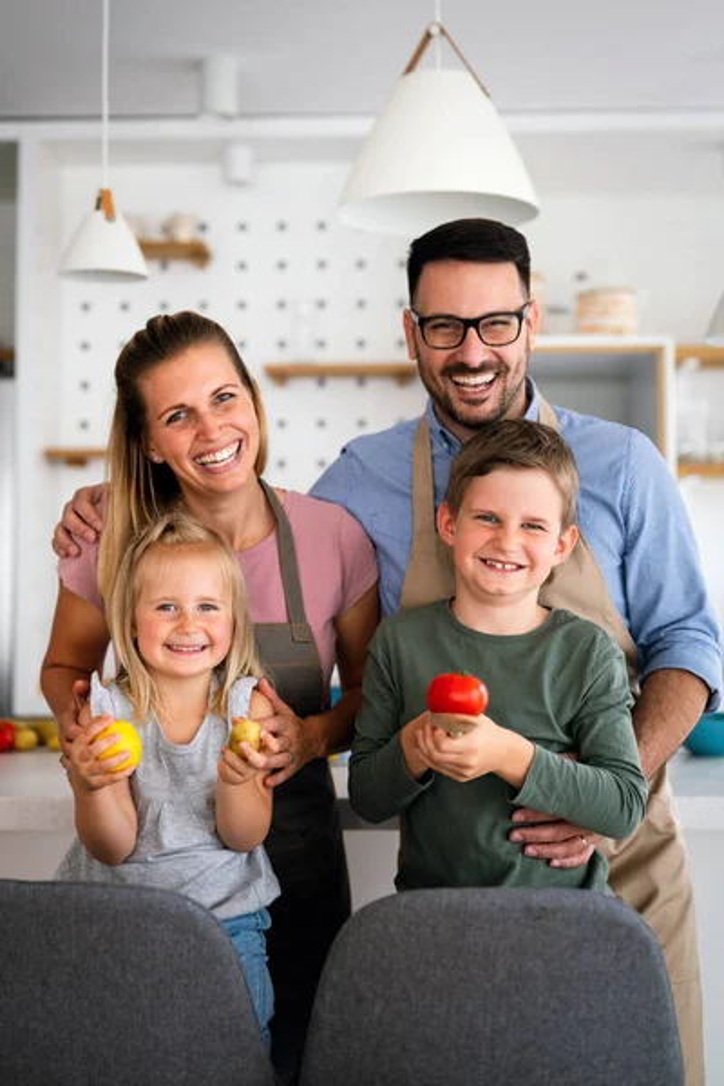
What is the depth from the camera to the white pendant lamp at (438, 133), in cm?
168.3
